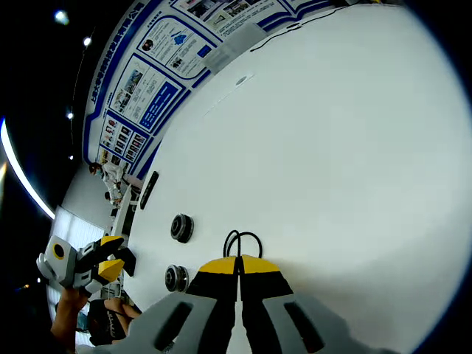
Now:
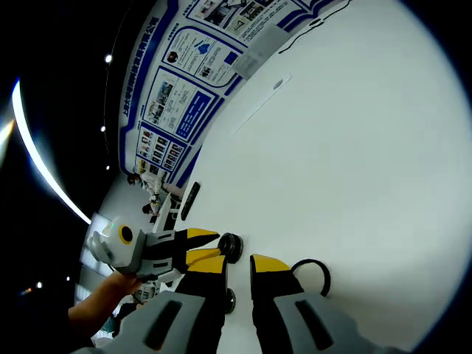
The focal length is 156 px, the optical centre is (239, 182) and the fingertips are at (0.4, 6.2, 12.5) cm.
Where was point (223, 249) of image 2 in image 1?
[175, 230]
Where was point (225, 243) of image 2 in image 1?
[177, 223]
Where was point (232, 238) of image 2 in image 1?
[183, 218]
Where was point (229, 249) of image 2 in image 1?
[179, 230]
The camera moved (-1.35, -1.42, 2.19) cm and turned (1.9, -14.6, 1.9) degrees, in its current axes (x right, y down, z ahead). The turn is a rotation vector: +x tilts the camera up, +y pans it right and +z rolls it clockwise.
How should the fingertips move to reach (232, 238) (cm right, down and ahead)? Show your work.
Match in image 1: (183, 218)
Lens distortion: too large to triangulate
Estimated depth ≈ 20.6 cm
Right of the camera ≈ -0.9 cm
Down from the camera ≈ 7.7 cm
Offset = (right, down, depth) - fingertips = (-0.9, 7.7, 20.6) - (0.4, 6.2, 12.5) = (-1.3, 1.5, 8.1) cm
Between the fingers? no
